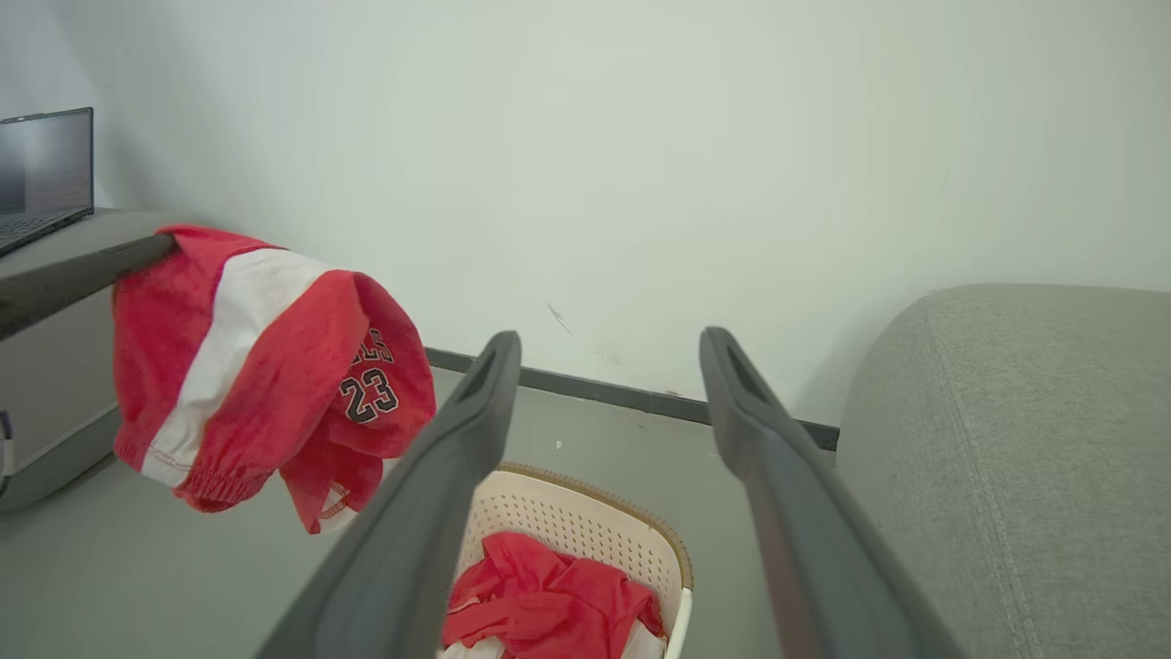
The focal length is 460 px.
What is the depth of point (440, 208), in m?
0.70
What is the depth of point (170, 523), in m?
0.70
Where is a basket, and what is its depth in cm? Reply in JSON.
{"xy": [534, 502], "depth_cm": 53.1}
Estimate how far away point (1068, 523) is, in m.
0.21
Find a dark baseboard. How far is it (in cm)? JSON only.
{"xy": [660, 404], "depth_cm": 74.3}
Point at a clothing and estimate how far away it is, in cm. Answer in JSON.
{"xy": [274, 372], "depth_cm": 21.7}
